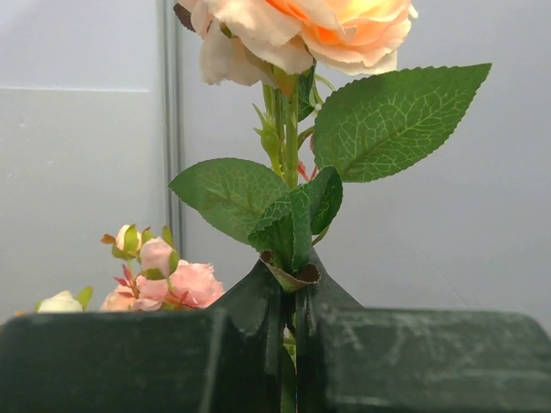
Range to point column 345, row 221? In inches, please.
about 24.8 inches
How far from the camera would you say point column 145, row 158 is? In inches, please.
about 29.4 inches
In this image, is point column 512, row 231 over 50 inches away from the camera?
no
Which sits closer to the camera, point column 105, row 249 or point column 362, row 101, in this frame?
point column 362, row 101
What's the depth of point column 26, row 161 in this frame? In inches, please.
about 22.4 inches
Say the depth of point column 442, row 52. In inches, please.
about 19.9 inches
